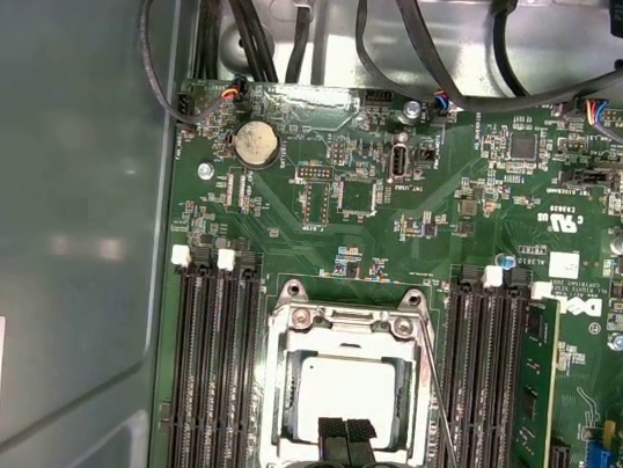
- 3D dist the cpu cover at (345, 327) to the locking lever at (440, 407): 2in.
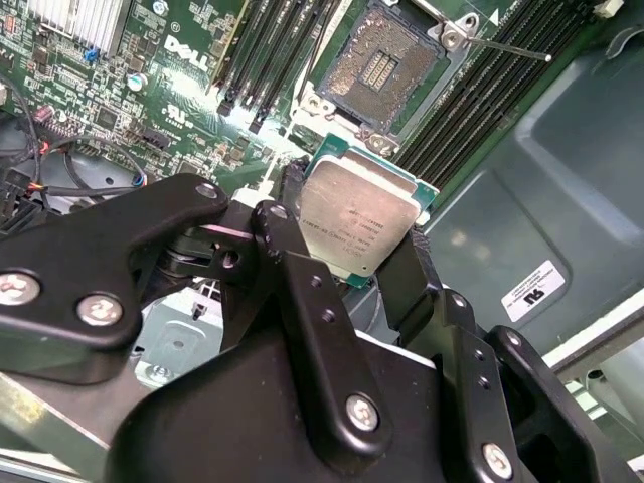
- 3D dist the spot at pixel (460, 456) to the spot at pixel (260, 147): 9in.
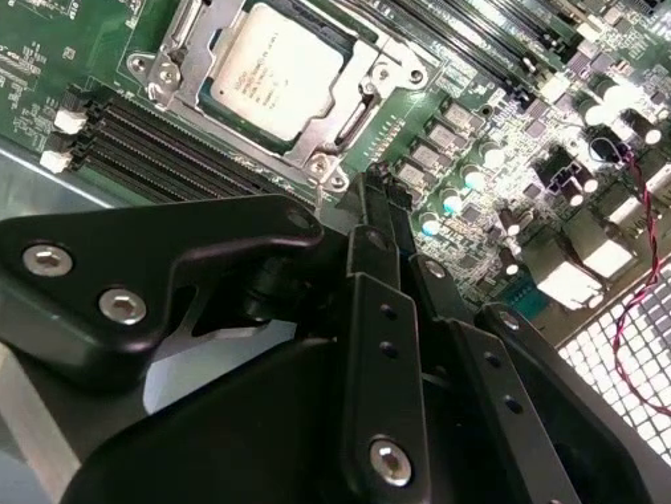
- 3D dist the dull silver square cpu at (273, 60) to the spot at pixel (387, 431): 6in.
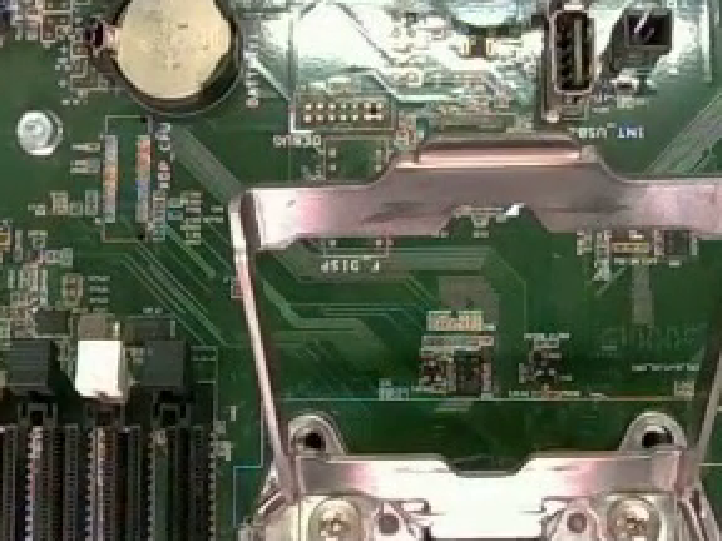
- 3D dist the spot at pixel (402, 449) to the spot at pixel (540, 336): 1in.
